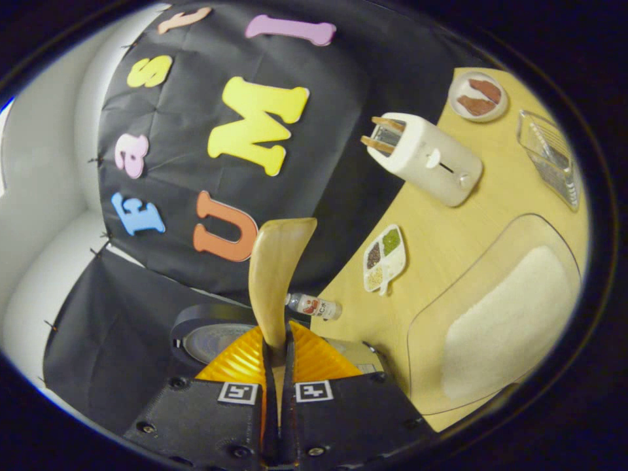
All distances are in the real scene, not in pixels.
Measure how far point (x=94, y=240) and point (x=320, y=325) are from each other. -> Around 53.7 in.
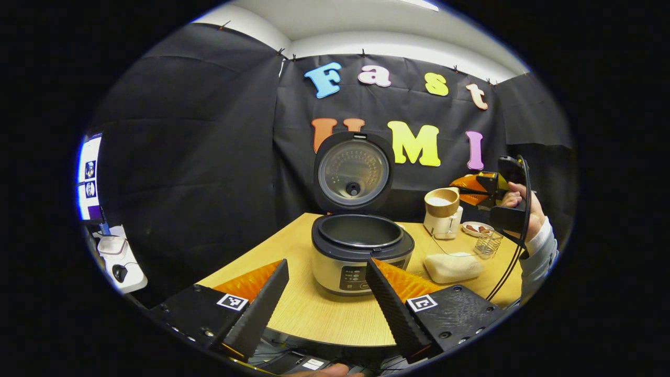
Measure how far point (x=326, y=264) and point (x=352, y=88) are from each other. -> Around 41.9 in.
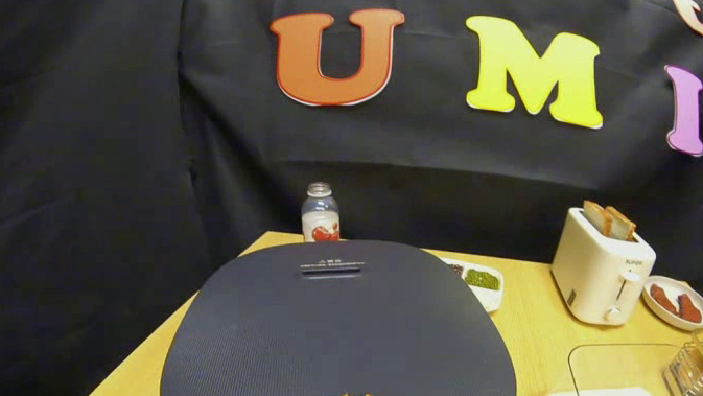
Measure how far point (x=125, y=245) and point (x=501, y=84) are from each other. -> Around 37.5 in.
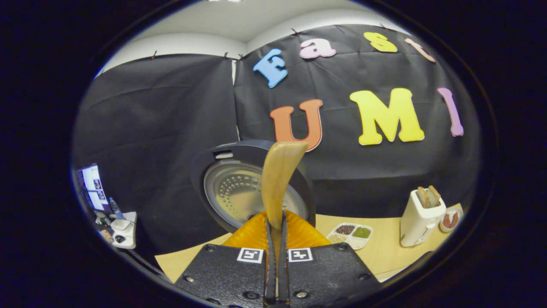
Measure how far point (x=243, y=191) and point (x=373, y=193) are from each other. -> Around 24.1 in.
